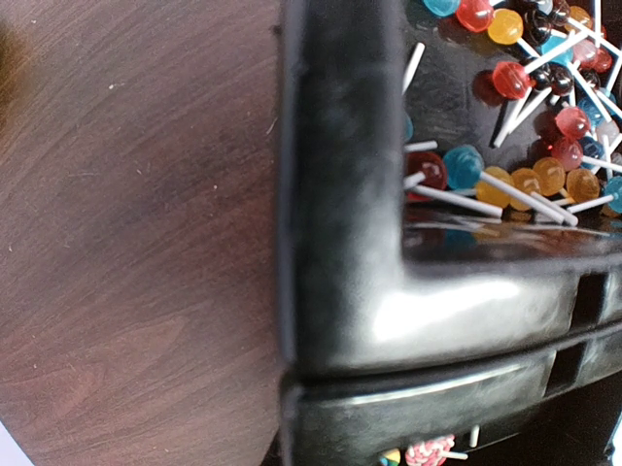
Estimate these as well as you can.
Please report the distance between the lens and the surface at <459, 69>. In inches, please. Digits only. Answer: 4.0
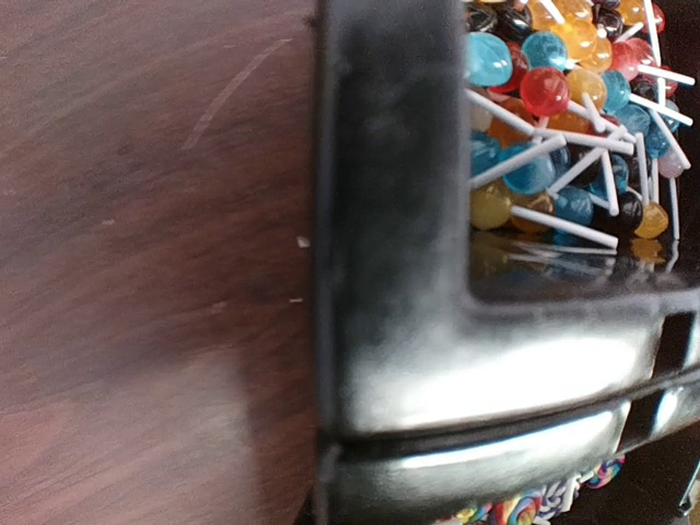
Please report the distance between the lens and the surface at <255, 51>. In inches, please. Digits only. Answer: 4.4
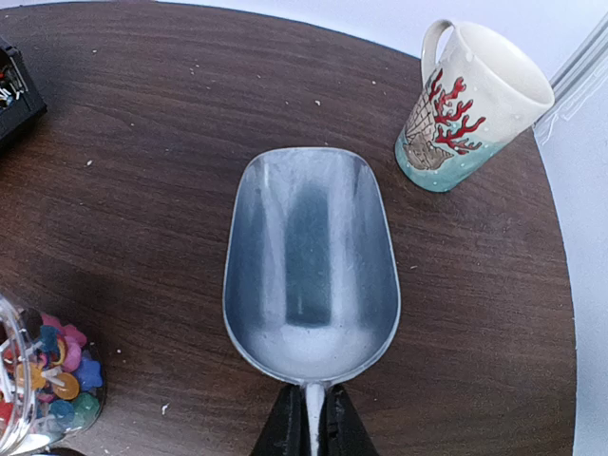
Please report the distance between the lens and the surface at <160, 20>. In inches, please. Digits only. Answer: 13.1
